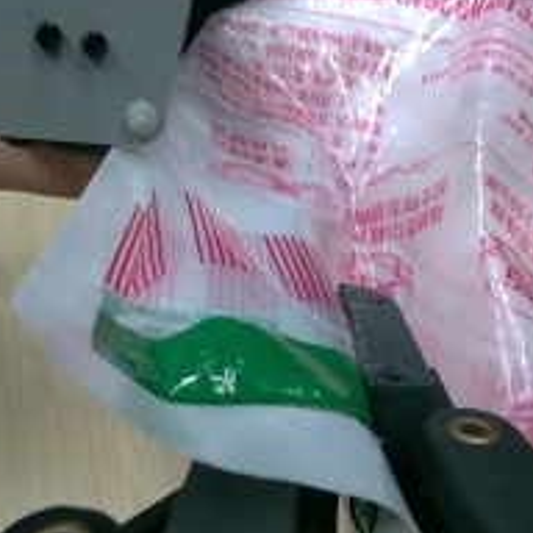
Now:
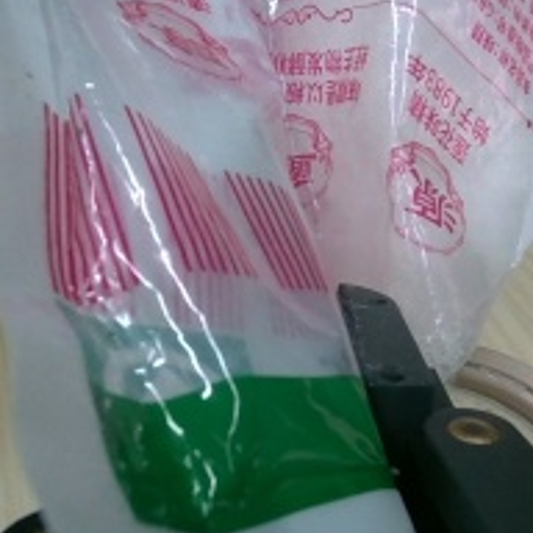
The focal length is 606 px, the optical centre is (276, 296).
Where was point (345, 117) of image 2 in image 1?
[428, 235]
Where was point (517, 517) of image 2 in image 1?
on the gripper
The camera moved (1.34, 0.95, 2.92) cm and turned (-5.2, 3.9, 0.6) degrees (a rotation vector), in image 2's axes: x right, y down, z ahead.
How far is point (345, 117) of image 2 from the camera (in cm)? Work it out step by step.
Match in image 1: (428, 235)
Lens distortion: small
Corrected for the turn = (428, 235) rotated by (5.2, -3.9, -0.6) degrees = (386, 179)
Shift in y = 179 - 117 = 62 px
Pixels from centre = 179 - 296 = -117 px
Depth = (focal length * move down - pixels from centre * move ahead) / shift = (606 * 0.95 - (-117) * 2.92) / 62 = (575.7 - (-341.64)) / 62 = 917.34 / 62 = 14.8 cm
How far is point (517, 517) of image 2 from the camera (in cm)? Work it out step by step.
Match in image 1: it moves with the camera, so can't triangulate
Depth ~ 5.9 cm
